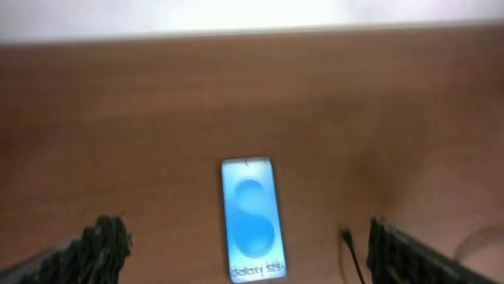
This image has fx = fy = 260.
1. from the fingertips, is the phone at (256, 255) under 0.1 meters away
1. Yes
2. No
2.
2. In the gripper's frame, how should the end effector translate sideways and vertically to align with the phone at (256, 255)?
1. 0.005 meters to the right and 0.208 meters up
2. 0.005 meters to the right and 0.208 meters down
2.
